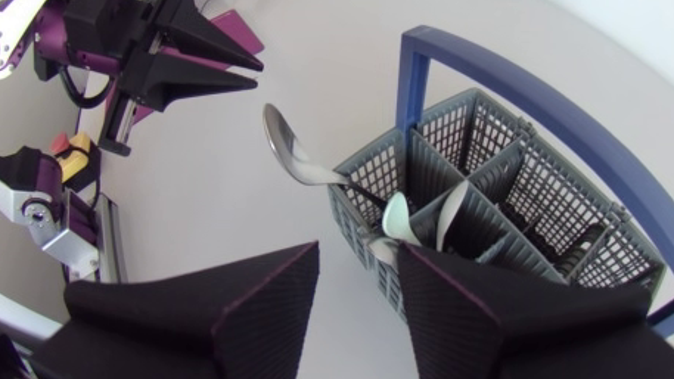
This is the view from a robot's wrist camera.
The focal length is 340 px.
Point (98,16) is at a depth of 135 millimetres.
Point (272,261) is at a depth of 82 millimetres.
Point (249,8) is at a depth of 674 millimetres.
